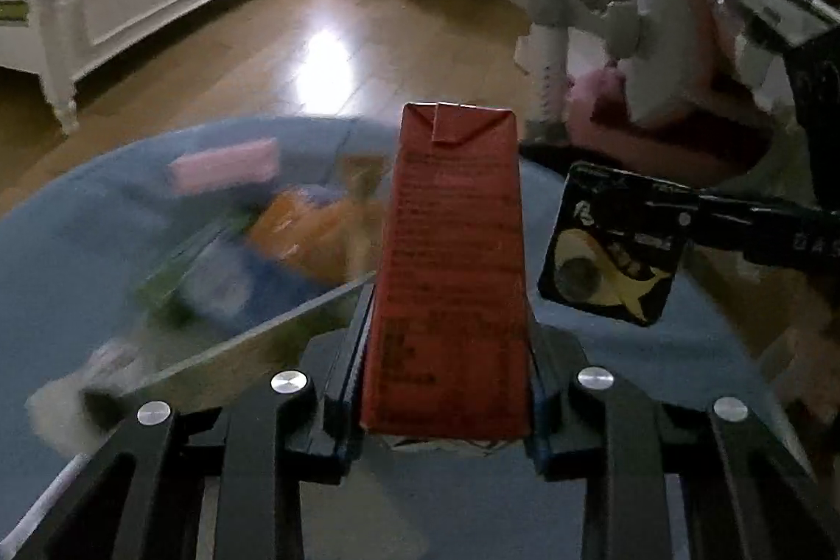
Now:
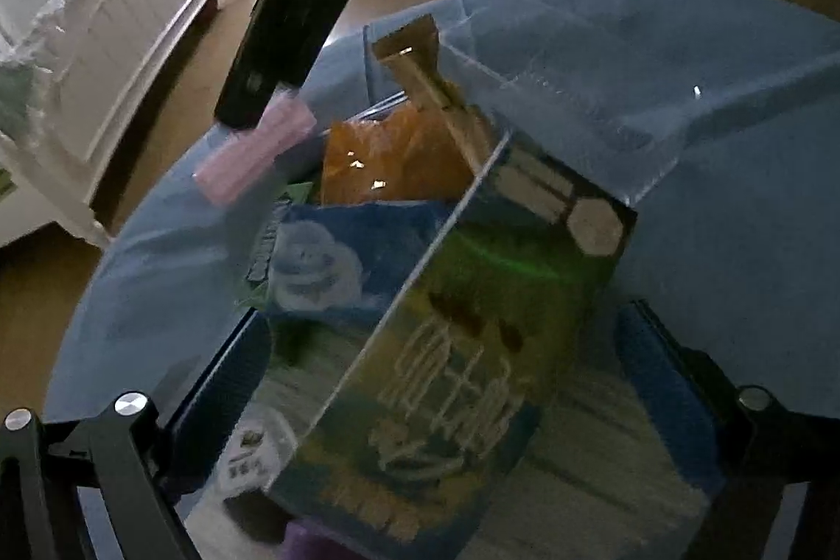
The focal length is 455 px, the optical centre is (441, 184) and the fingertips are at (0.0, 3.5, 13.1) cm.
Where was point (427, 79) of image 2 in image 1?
[359, 198]
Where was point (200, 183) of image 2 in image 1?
[173, 169]
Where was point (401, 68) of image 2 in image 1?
[350, 184]
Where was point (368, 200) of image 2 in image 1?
[277, 258]
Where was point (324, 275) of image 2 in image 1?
[222, 289]
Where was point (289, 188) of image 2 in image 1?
[233, 215]
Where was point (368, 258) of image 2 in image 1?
[255, 294]
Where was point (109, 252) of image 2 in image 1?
[78, 157]
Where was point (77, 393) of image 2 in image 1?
[12, 253]
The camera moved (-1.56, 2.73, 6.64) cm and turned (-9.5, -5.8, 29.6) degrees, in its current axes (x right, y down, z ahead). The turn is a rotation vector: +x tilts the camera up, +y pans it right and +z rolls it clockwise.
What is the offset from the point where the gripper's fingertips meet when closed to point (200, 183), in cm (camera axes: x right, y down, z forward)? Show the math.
In image 1: (173, 169)
Lens distortion: too large to triangulate
Depth ≈ 20.3 cm
Right of the camera ≈ -12.0 cm
Down from the camera ≈ -0.1 cm
From the fingertips = (right, down, depth) − fingertips = (-12.0, -0.1, 20.3) − (0.0, 3.5, 13.1) = (-12.0, -3.6, 7.2) cm
Between the fingers? no
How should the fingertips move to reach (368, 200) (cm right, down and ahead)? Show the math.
In image 1: (277, 258)
Lens distortion: too large to triangulate
Depth ≈ 17.1 cm
Right of the camera = (x − centre x) × depth / focal length = (368 − 441) × 17.1 / 455 = -2.7 cm
Down from the camera = (y − centre y) × depth / focal length = (200 − 184) × 17.1 / 455 = 0.6 cm
From the fingertips = (right, down, depth) − fingertips = (-2.7, 0.6, 17.1) − (0.0, 3.5, 13.1) = (-2.7, -2.9, 4.0) cm
Between the fingers? no
